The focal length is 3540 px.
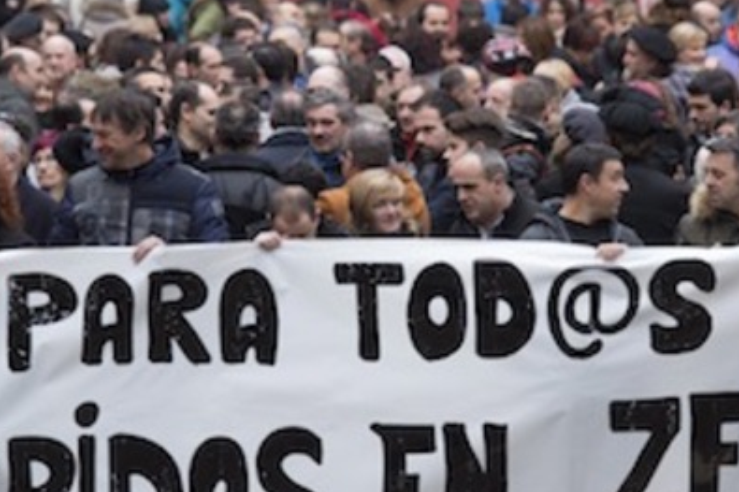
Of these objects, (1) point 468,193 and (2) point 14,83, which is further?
(2) point 14,83

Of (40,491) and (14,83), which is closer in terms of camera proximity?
(40,491)

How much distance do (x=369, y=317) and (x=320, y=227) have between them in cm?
92

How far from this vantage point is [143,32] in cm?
1714

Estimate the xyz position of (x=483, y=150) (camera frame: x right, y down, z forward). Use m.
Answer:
(0.33, -0.28, 10.27)

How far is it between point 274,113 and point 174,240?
104 inches

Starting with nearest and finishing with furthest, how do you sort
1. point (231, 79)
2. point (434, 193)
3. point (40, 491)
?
1. point (40, 491)
2. point (434, 193)
3. point (231, 79)

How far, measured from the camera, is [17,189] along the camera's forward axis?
10627mm

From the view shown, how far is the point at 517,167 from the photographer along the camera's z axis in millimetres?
11483

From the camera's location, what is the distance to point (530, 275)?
9.47 metres

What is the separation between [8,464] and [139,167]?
1.10m

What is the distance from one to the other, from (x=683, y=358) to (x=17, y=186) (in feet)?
7.37

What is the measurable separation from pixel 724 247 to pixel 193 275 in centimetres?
151

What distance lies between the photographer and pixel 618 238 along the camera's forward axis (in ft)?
32.7

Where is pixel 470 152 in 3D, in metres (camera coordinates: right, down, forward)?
(0.29, -0.27, 10.24)

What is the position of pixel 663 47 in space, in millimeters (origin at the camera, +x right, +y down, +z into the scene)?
(1186, -801, 14266)

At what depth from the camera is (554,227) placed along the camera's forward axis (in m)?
9.90

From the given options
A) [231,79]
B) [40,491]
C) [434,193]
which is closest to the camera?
[40,491]

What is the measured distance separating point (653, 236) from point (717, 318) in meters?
1.41

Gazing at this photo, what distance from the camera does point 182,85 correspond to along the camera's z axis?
12.3 meters

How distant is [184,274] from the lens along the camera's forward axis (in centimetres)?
933

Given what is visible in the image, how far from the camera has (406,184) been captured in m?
10.5

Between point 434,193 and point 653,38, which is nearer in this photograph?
point 434,193
